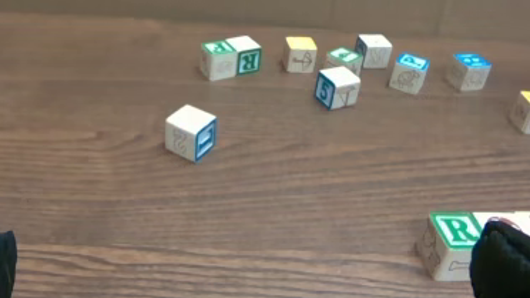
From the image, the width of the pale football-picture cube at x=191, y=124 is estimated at 45 mm.
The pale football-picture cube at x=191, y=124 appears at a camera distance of 367 mm.
